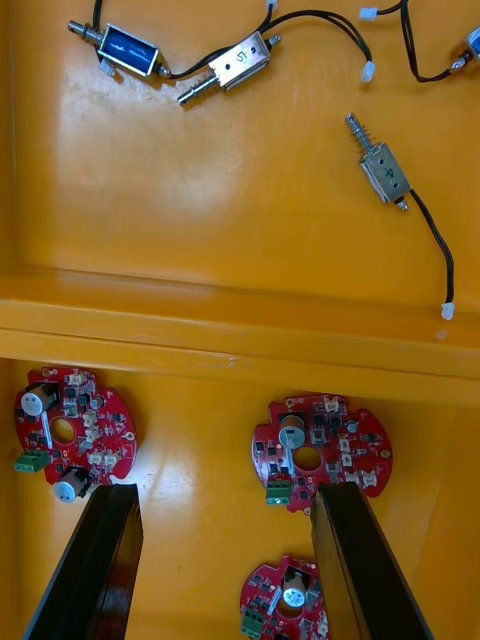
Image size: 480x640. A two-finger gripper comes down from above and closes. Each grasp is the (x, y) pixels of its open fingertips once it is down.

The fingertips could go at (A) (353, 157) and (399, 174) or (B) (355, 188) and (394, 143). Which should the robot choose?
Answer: B

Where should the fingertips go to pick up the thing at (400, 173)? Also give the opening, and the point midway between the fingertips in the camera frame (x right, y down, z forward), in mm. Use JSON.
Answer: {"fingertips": [[347, 182], [403, 144]], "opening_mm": 36, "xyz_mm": [82, -83, 221]}

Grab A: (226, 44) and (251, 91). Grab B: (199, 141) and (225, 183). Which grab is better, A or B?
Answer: A

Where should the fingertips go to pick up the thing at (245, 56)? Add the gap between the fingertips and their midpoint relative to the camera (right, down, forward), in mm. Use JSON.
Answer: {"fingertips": [[205, 48], [238, 109]], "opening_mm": 36, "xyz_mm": [-5, -127, 214]}

